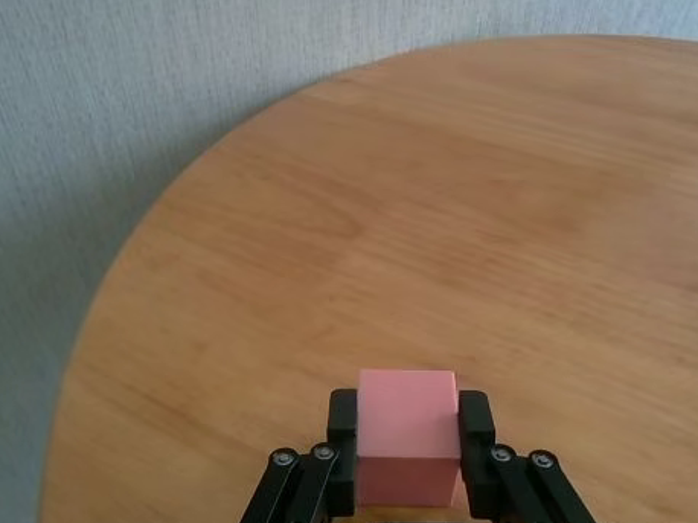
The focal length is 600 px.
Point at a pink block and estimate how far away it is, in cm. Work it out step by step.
Pixel: (406, 406)
Edges: (408, 371), (408, 505)
Size in the image = 505 − 371 = 134 px
Actual size ≈ 4.0 cm
Distance = focal length × actual size ÷ size in the image = 600 × 4.0 ÷ 134 = 17.9 cm
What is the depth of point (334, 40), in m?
0.405
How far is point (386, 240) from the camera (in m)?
0.285
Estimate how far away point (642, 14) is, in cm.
59.3
